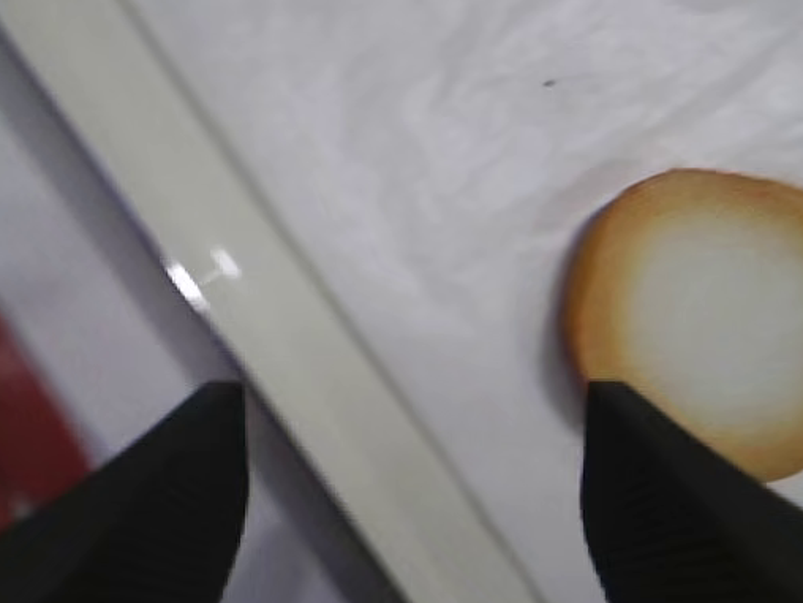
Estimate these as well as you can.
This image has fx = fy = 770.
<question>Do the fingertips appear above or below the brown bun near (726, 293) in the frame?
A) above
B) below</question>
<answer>B) below</answer>
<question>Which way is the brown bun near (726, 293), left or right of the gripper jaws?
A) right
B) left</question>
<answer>A) right</answer>
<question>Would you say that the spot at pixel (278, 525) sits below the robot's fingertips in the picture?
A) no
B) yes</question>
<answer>B) yes</answer>
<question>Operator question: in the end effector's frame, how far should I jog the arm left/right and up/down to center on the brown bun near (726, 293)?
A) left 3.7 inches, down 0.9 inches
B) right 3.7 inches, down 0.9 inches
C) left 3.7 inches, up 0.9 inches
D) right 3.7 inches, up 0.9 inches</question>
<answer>B) right 3.7 inches, down 0.9 inches</answer>
